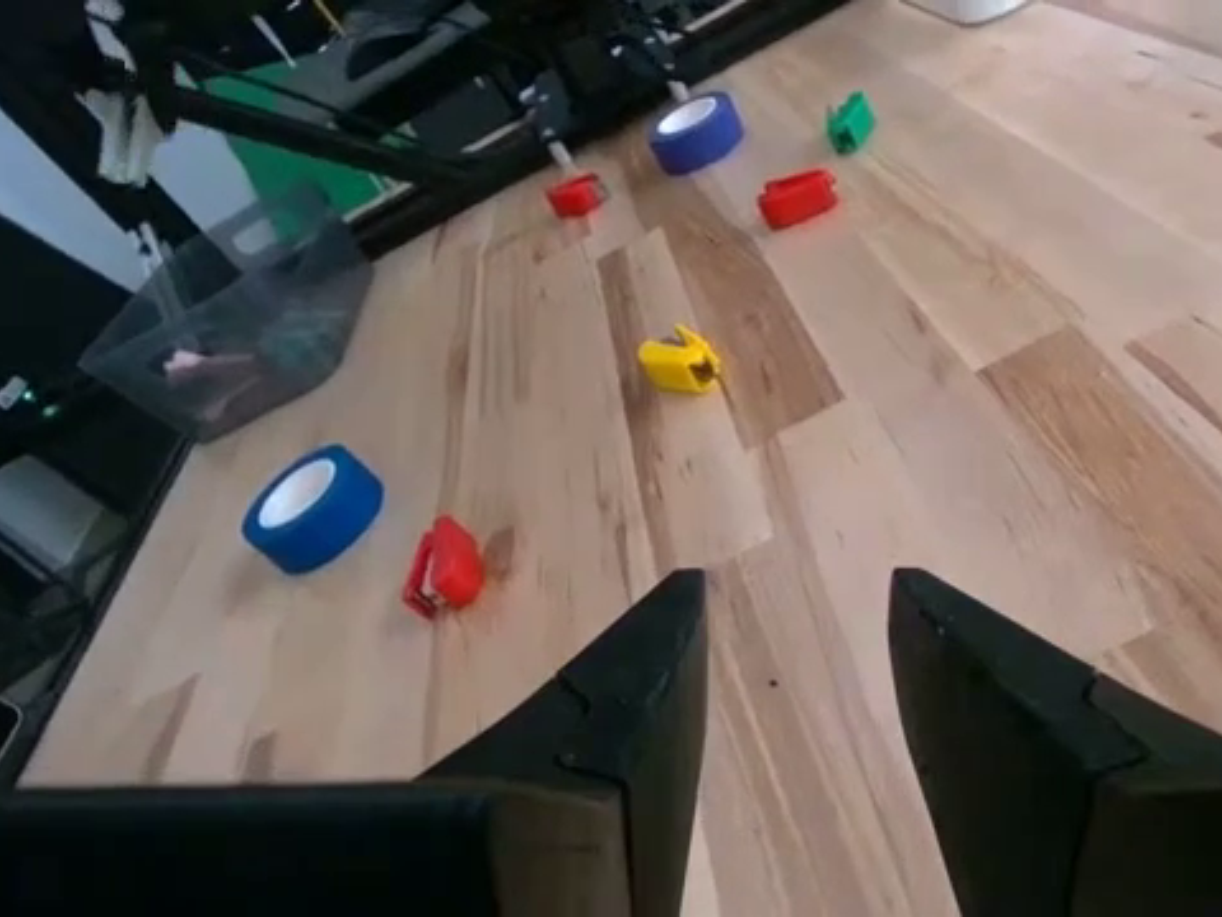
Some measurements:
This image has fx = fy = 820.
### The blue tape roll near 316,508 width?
Just about 5.9 cm.

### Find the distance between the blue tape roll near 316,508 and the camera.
It's about 37.9 cm away.

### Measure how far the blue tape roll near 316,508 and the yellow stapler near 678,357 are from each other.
It's about 18.4 cm.

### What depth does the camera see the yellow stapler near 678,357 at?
Around 35.2 cm.

